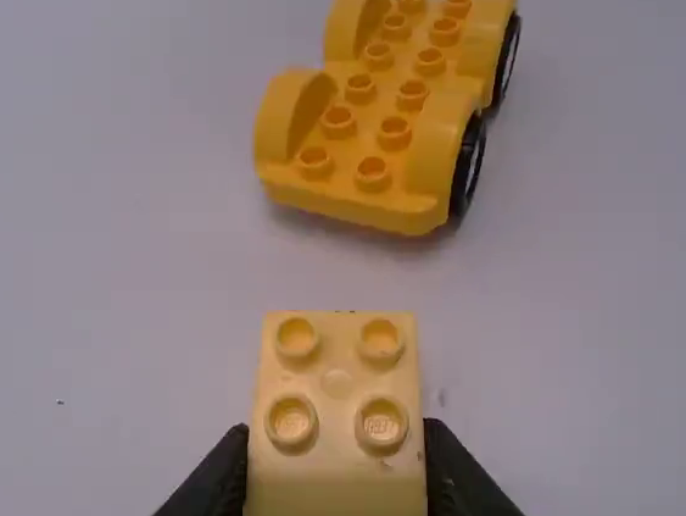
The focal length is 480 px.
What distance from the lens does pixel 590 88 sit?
163 millimetres

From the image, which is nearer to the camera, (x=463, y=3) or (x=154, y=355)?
(x=154, y=355)

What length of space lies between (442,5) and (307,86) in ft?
0.203

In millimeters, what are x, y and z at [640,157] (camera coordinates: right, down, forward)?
(89, -30, 143)

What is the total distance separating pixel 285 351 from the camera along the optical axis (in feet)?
0.291

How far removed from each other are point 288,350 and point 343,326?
0.039 feet

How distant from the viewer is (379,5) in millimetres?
157

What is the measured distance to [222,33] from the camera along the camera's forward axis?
21.2cm

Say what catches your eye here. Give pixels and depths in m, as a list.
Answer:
- pale yellow block (335, 379): 0.087 m

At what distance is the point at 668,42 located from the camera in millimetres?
173

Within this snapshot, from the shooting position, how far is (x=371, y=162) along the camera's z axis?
125 mm

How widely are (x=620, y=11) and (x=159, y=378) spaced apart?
8.24 inches

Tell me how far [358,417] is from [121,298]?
88 millimetres

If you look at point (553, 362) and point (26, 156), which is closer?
point (553, 362)

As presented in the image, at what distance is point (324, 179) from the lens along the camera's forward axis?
12.6 cm

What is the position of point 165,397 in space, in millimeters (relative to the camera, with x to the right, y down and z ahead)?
(-44, 35, 117)

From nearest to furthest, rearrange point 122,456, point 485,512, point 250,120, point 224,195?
point 485,512, point 122,456, point 224,195, point 250,120

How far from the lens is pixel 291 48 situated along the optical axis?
0.199 metres
